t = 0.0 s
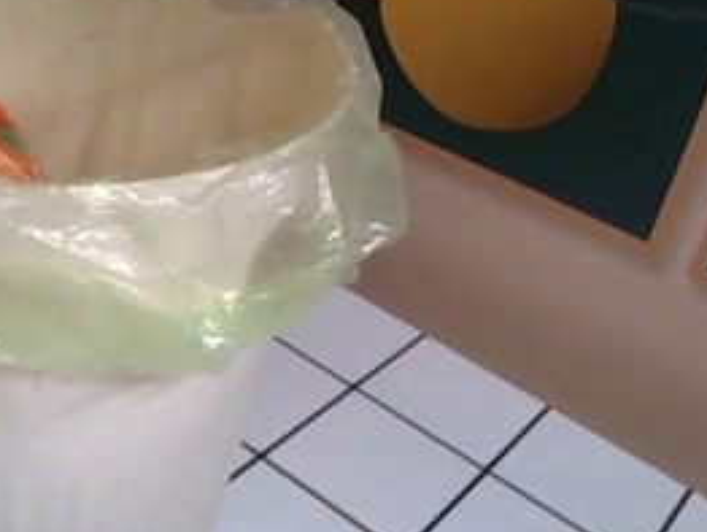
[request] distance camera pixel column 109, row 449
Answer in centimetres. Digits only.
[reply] 33
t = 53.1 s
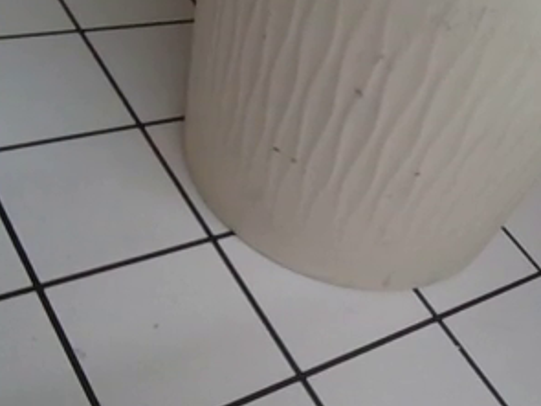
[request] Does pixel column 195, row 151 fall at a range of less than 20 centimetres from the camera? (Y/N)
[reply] N
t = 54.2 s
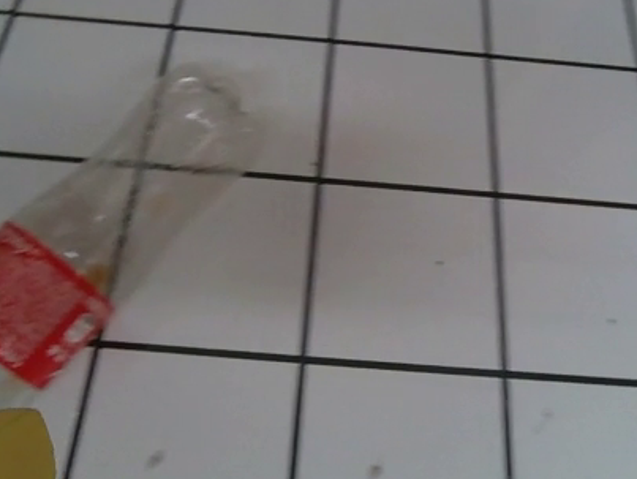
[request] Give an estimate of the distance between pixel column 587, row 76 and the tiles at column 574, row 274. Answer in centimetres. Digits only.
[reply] 14
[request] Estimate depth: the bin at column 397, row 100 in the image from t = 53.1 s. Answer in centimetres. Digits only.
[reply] 32
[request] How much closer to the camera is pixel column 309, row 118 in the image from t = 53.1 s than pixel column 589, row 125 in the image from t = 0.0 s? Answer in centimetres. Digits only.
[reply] 40
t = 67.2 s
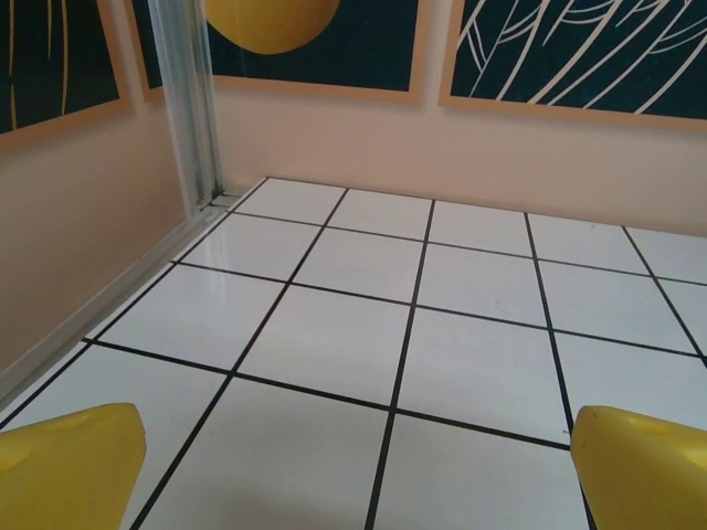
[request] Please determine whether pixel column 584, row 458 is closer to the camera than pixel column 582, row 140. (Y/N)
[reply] Y
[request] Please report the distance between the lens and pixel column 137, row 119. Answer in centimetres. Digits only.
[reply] 42
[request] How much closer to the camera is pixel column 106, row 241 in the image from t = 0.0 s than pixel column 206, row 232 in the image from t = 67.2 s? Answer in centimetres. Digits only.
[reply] 15
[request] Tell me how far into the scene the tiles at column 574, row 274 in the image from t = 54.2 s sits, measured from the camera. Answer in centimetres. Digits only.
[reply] 33
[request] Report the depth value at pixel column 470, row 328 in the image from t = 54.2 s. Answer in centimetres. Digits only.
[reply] 32
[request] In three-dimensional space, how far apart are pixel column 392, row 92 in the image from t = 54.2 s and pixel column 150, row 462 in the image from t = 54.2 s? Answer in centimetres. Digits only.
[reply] 24
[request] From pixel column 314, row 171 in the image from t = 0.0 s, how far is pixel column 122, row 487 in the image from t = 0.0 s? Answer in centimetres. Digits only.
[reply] 12
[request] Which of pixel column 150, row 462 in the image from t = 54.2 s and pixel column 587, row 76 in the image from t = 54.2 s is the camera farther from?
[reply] pixel column 587, row 76 in the image from t = 54.2 s
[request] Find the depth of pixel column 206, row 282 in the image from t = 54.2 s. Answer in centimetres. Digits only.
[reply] 32
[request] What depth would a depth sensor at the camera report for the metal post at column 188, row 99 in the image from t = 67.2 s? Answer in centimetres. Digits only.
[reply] 47
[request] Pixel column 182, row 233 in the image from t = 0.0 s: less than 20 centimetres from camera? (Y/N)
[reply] N
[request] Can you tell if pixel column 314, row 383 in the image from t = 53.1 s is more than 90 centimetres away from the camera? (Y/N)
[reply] N
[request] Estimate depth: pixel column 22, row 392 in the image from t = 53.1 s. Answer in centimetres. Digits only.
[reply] 34
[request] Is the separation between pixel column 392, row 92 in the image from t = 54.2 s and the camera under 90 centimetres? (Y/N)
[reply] Y
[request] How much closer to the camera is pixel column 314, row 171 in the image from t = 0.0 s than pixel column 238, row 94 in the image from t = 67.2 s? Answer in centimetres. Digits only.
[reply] 18
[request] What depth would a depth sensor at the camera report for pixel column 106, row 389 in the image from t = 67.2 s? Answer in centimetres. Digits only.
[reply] 25
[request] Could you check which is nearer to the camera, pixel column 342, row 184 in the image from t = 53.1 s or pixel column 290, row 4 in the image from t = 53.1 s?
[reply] pixel column 290, row 4 in the image from t = 53.1 s
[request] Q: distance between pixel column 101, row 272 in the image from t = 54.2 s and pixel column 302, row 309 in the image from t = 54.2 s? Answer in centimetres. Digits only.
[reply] 10
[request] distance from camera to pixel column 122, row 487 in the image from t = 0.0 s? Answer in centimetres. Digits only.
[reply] 35
